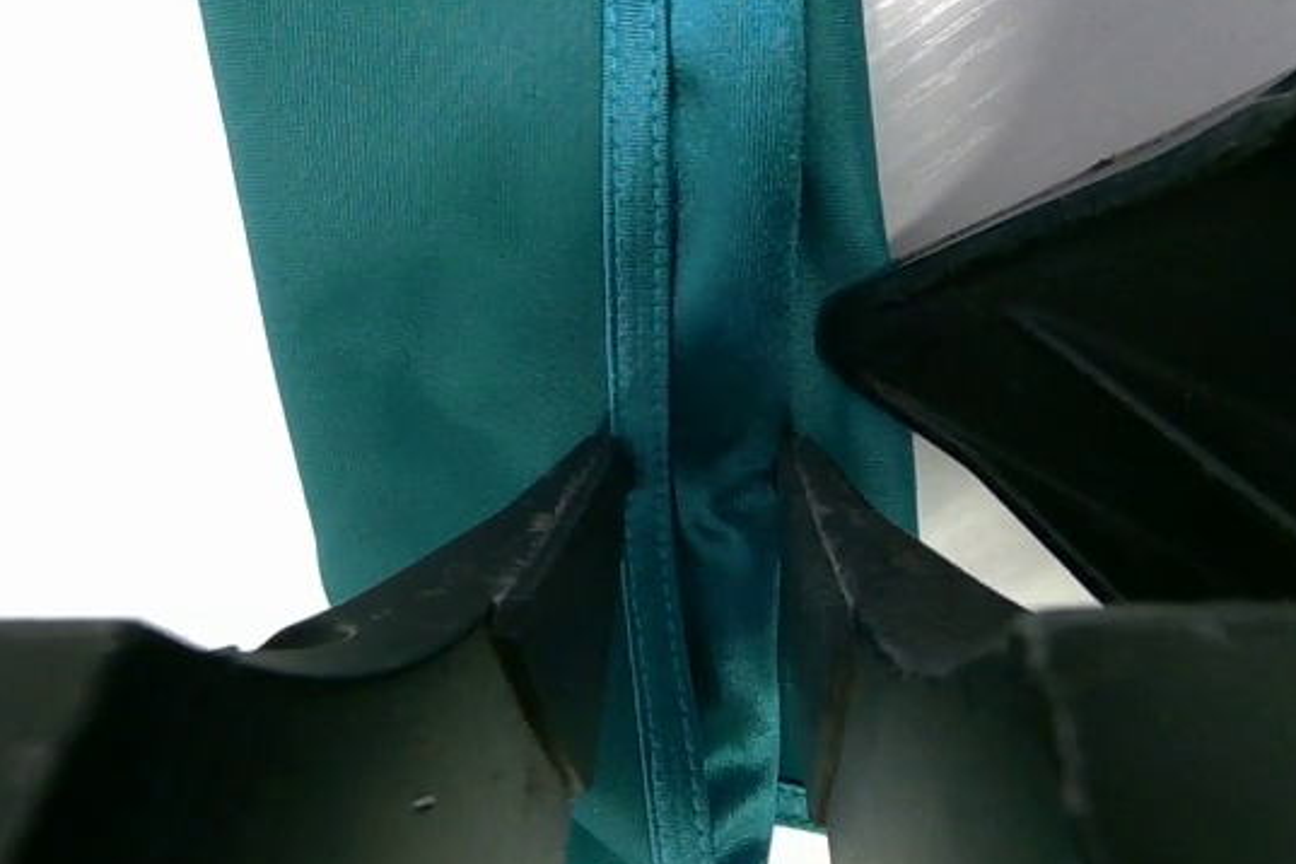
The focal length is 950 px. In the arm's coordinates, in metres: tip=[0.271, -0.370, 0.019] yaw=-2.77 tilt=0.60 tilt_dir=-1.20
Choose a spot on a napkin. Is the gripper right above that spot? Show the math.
Napkin: pixel (416, 95)
Spot straight below the gripper: (698, 451)
Offset right in the image: about -0.038 m
Offset up in the image: about 0.056 m
Image right, in the arm's axes = (cos(yaw), sin(yaw)) = (cos(-2.77), sin(-2.77)) = (-0.932, -0.363)
Image up, in the arm's axes = (-sin(yaw), cos(yaw)) = (0.363, -0.932)
Move = offset right * image right + offset up * image up = -0.038 * (-0.932, -0.363) + 0.056 * (0.363, -0.932) = (0.056, -0.038) m
New position = tip + move = (0.271, -0.370) + (0.056, -0.038) = (0.327, -0.408) m
Length of the move = sqrt(0.056^2 + (-0.038)^2) = 0.068 m
Lined up (within 0.02 m)? 0.068 >= 0.02, so no
